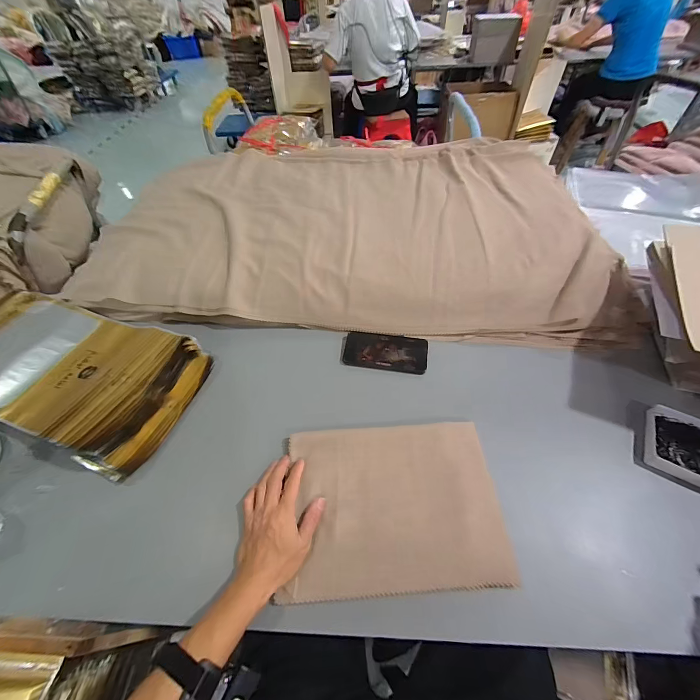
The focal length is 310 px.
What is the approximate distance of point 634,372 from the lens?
22.99 inches

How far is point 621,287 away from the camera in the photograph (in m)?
0.64

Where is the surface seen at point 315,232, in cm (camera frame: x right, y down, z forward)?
(-8.3, -27.9, 73.5)

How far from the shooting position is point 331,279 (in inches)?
26.17

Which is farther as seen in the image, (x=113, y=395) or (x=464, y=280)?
(x=464, y=280)

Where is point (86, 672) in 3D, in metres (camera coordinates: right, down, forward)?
(-0.400, 0.490, 0.470)

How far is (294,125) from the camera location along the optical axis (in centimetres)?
134.8

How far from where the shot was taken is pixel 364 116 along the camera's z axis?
2119 millimetres

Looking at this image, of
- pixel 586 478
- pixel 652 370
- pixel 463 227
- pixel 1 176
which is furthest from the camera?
pixel 1 176

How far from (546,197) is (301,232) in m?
0.65

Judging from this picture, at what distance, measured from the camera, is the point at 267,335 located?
2.171 feet

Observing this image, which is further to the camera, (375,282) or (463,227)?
(463,227)

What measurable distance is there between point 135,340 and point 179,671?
50.6 cm

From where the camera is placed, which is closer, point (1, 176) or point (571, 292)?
point (571, 292)

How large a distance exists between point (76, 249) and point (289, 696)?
3.837 feet

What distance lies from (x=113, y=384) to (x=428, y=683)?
63.6 centimetres

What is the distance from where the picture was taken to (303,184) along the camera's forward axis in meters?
0.88

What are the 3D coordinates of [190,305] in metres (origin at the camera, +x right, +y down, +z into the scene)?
(-0.350, -0.097, 0.679)

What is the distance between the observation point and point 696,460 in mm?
480

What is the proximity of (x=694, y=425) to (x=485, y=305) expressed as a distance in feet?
1.24

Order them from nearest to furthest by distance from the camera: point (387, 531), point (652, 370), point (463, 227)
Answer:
point (387, 531) < point (652, 370) < point (463, 227)

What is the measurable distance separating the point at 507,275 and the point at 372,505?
20.51 inches

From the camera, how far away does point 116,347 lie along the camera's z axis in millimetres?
603
